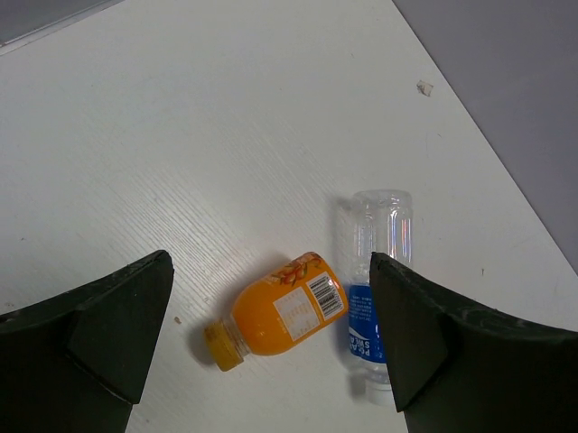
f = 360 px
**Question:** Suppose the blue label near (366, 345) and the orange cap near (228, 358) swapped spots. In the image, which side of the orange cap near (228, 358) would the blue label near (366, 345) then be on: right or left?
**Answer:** left

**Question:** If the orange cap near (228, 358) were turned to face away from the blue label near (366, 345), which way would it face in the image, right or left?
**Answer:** left

